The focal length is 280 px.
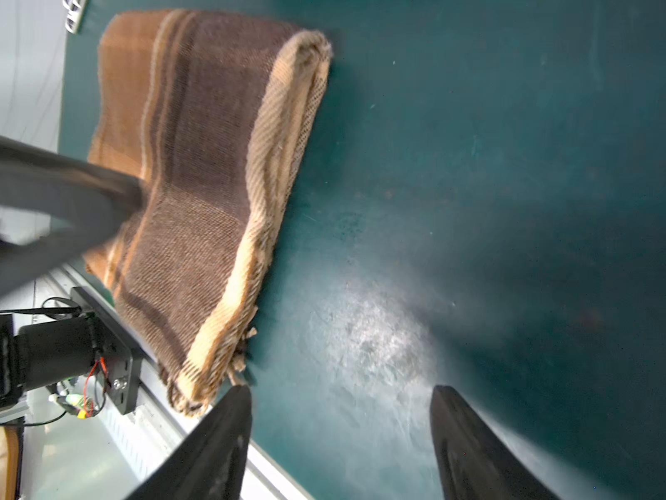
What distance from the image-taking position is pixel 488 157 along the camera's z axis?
0.411 feet

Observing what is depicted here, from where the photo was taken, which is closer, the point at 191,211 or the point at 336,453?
the point at 336,453

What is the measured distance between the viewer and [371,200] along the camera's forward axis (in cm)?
15.3

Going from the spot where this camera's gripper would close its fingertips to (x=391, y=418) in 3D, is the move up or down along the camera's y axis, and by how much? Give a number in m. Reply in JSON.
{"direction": "down", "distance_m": 0.030}

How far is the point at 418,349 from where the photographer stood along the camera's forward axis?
0.14 m

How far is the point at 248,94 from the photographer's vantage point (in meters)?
0.16

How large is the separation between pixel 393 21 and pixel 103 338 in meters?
0.38

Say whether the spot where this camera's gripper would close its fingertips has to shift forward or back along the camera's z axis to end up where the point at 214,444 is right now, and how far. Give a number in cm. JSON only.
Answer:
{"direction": "back", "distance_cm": 2.5}

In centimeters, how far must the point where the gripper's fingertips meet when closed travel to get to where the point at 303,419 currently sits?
9.4

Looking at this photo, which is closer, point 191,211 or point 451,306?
point 451,306

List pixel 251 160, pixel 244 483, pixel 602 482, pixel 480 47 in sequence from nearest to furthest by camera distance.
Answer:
pixel 602 482 < pixel 480 47 < pixel 251 160 < pixel 244 483

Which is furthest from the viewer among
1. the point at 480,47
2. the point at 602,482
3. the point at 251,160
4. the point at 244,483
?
the point at 244,483

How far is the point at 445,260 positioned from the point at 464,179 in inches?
1.41

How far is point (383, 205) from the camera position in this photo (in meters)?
0.15

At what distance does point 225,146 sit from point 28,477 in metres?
0.71

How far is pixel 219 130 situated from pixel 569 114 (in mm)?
176

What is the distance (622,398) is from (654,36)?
120mm

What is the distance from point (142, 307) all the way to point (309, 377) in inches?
5.61

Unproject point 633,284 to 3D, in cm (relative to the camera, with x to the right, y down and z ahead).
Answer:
(10.6, 1.1, 10.1)

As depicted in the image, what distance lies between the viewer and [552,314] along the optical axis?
0.11m

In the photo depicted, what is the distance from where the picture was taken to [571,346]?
11.0cm

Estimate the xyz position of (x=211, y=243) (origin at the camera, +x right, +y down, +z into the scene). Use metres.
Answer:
(-0.083, -0.004, 0.189)

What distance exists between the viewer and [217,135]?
0.17 meters

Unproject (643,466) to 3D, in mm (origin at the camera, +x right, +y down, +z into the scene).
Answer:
(107, 70, 99)

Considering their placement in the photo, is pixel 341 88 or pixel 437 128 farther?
pixel 341 88

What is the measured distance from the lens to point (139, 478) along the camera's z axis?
27.4 cm

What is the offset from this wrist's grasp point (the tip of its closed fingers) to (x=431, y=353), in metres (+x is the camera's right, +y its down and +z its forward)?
(0.044, -0.004, 0.041)
